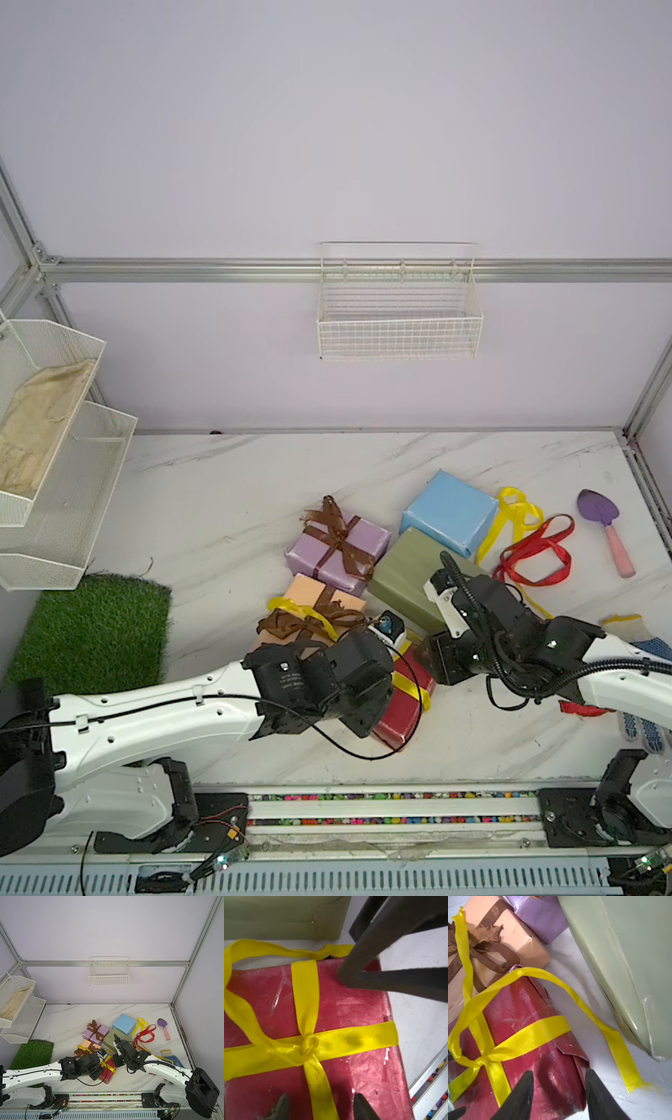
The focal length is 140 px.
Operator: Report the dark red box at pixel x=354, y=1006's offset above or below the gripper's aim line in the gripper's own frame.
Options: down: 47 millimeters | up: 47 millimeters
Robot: up: 47 millimeters
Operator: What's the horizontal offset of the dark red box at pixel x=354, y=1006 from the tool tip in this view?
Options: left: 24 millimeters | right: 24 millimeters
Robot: right: 24 millimeters
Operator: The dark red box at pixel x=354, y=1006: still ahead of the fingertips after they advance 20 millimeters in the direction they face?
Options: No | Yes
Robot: Yes
